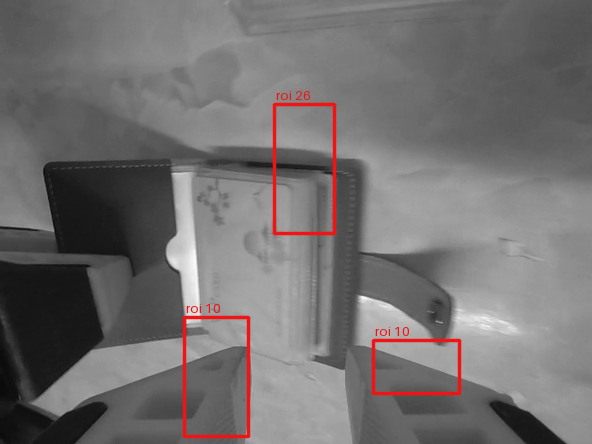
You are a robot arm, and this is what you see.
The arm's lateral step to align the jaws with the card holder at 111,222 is 9.5 centimetres to the left.
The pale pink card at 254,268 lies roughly 9.4 centimetres from the fingertips.
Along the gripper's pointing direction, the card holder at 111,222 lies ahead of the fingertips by 10.0 centimetres.
